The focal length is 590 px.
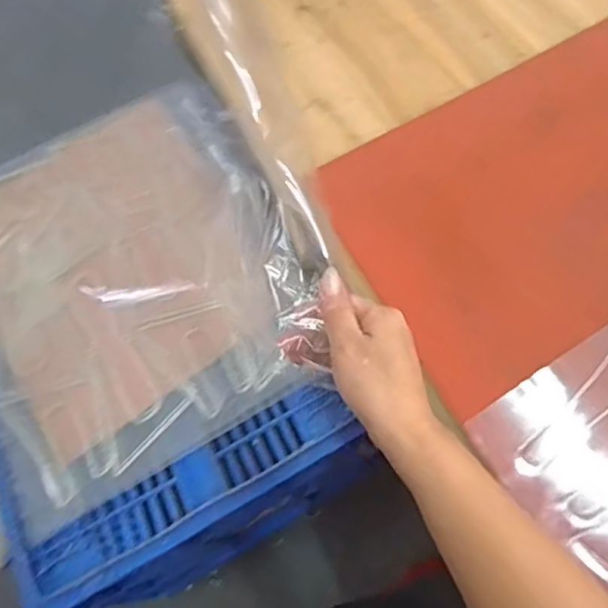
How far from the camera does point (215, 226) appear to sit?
88.4 cm

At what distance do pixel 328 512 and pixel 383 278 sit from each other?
0.697 m

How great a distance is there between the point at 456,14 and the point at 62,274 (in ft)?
2.183

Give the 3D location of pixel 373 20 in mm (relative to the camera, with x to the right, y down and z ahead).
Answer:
(82, -336, 659)

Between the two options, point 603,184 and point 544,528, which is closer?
point 544,528

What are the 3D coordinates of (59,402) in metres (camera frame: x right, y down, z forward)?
(-0.315, 0.124, 0.856)

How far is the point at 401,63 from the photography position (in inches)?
24.85

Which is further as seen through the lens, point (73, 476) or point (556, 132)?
point (73, 476)

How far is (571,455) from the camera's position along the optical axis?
45.1 cm

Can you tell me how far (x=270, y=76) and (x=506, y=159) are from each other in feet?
0.878

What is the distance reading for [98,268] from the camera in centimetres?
92.2

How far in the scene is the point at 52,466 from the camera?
837 mm

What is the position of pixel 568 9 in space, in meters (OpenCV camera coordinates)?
(0.312, -0.349, 0.625)

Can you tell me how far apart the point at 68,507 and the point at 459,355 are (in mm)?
528

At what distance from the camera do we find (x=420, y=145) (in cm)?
56.6

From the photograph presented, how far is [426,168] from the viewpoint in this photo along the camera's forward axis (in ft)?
1.877

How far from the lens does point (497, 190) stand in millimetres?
570

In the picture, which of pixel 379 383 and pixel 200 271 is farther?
pixel 200 271

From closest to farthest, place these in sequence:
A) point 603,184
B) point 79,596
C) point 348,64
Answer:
point 603,184 → point 348,64 → point 79,596

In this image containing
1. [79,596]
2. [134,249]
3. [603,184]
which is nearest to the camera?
[603,184]

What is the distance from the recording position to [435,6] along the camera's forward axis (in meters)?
0.657

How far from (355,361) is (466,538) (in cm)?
11.4

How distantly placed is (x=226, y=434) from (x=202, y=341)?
0.128 metres
